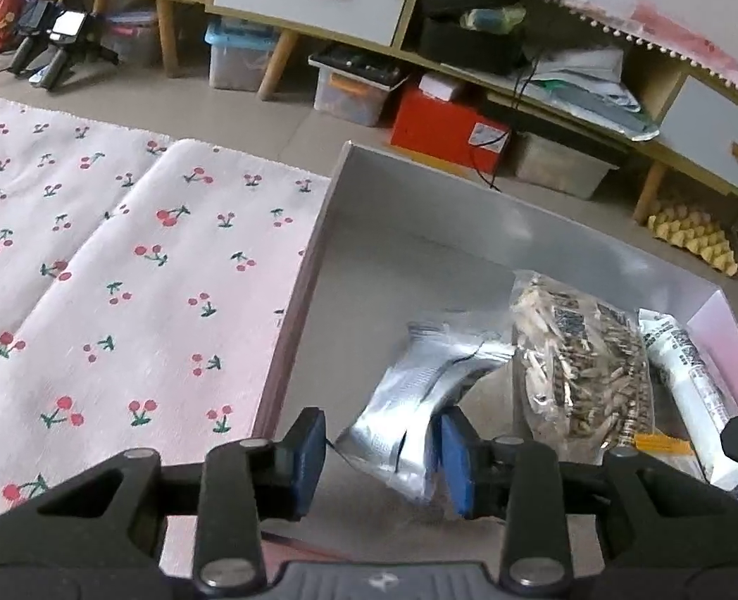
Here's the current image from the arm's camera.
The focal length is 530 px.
The z-distance from the camera to the red box at [446, 128] is 98.7 centimeters.
Relative to the camera, the crumpled silver foil packet at [422, 396] sits at a depth of 14.7 centimeters.
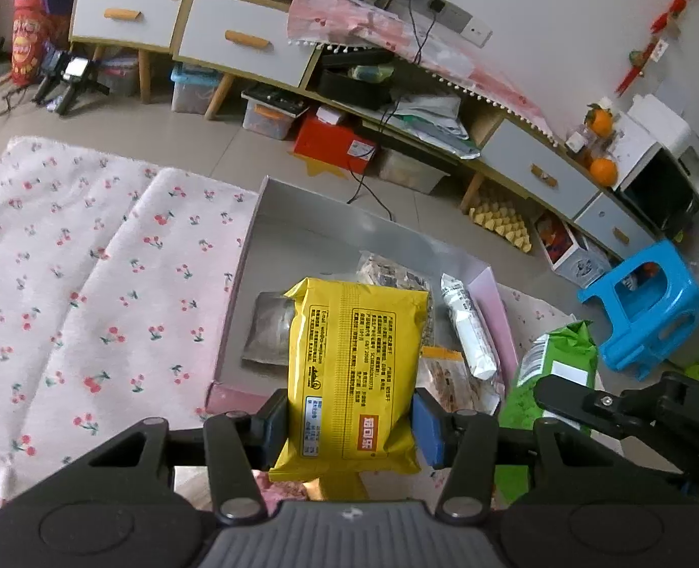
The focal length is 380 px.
The z-distance from the camera to the yellow snack packet at [354, 371] is 13.7 centimeters.
Relative to the camera, the cherry-print cloth at [75, 280] sits at a depth of 22.6 centimeters.
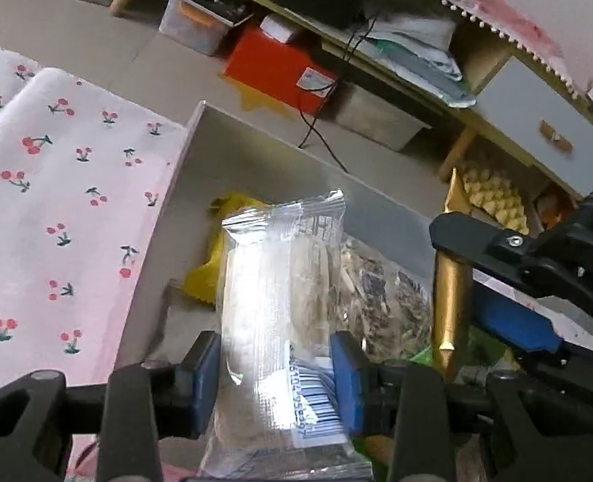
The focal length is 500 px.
The z-distance from the camera to the spot at [366, 158] is 109.7 centimeters.
Relative to the camera, the box at [205, 148] sits at a depth of 28.1 centimeters.
